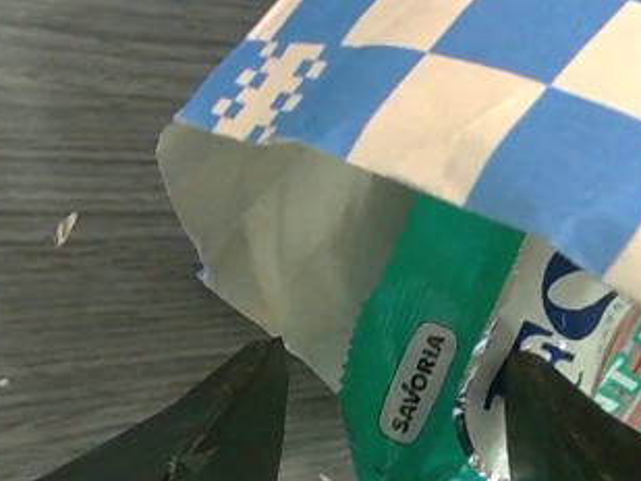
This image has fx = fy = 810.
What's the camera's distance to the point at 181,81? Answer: 15.5 centimeters
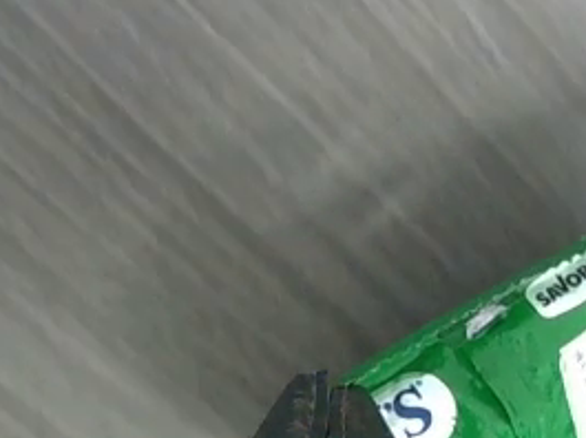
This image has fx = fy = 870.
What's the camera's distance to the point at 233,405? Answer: 19.9 centimeters
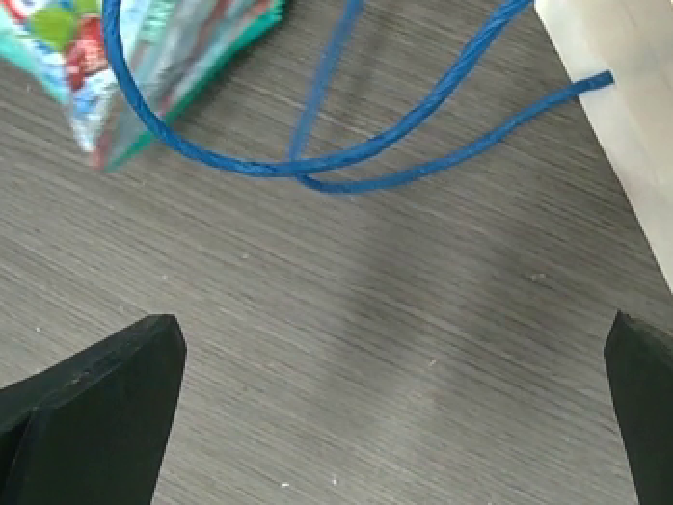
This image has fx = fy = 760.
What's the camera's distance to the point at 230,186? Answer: 29.1 centimeters
